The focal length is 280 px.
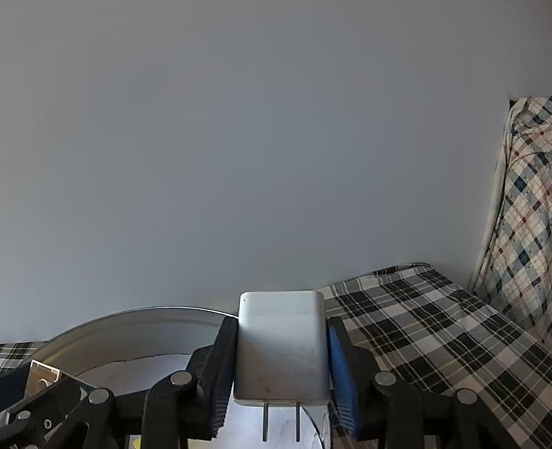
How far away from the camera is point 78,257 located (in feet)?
0.91

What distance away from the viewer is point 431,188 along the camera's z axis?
38.2cm

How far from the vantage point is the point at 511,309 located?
0.36 metres

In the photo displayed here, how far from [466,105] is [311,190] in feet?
1.04

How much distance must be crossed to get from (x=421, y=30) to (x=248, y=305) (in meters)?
0.44

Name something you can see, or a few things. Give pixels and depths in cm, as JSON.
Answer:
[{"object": "white plug adapter", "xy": [280, 355], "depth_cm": 9.8}]

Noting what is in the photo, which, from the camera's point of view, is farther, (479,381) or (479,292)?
(479,292)

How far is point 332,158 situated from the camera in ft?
1.08

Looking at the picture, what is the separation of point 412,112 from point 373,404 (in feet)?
1.25

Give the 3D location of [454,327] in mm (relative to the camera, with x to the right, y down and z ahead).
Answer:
(205, 113, 259)

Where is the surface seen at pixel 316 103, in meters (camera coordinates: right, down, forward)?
(0.047, -0.142, 0.306)

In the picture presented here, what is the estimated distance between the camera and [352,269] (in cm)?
38.2

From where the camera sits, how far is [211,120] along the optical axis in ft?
0.93

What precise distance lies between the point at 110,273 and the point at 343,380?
1.019ft

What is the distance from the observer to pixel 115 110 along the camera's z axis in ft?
0.82

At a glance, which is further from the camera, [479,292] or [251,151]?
[479,292]

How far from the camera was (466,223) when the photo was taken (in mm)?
424

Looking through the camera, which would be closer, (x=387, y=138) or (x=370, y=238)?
(x=387, y=138)
